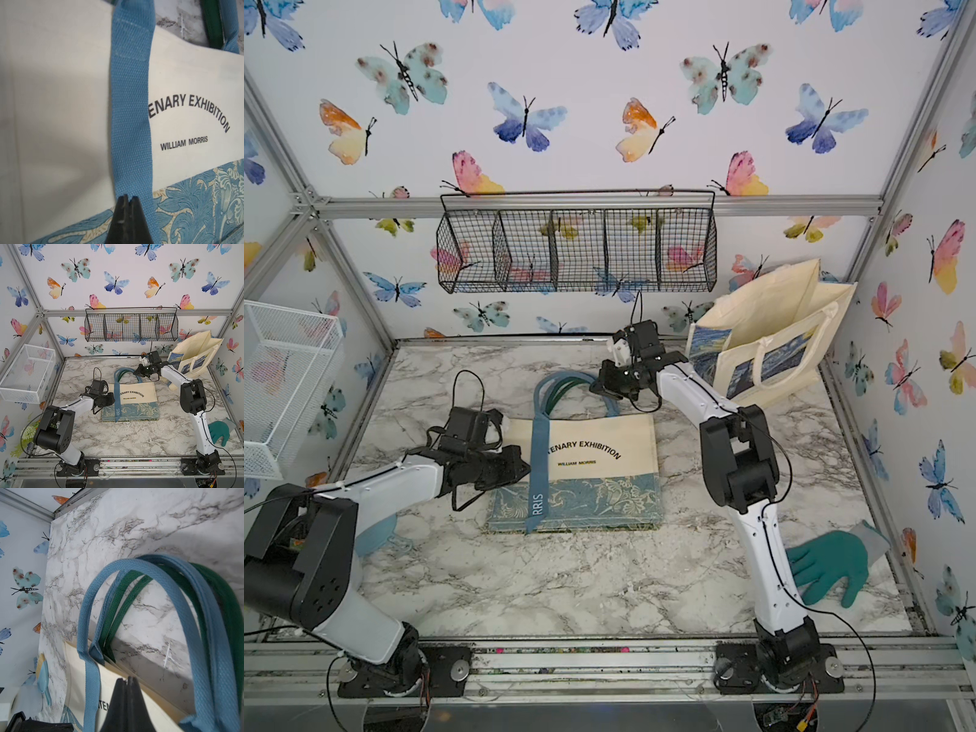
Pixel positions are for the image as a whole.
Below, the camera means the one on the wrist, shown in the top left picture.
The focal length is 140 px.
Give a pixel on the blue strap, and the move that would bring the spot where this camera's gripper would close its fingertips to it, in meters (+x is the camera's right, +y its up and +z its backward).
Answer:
(130,118), offset (0.005, 0.054, -0.015)

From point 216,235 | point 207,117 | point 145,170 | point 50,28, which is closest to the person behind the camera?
point 50,28

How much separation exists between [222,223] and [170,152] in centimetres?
16.6

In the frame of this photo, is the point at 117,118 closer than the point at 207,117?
Yes

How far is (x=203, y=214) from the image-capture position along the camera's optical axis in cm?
17.7

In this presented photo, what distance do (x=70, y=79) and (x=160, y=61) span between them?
0.08 meters

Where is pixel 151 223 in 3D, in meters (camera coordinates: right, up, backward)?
(0.027, -0.088, -0.125)

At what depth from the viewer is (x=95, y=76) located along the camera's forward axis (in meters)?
0.10

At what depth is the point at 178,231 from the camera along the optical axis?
15.2 centimetres

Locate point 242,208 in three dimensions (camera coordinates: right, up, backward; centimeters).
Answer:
(21.1, -14.1, -23.0)

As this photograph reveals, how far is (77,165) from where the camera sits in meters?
0.10

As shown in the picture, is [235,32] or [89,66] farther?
[235,32]

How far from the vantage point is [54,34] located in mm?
85

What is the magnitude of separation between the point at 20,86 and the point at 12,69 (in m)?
0.01

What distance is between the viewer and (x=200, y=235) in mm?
176

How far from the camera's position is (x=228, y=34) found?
17.3 cm

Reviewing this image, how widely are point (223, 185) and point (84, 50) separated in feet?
0.80

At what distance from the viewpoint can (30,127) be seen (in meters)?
0.09
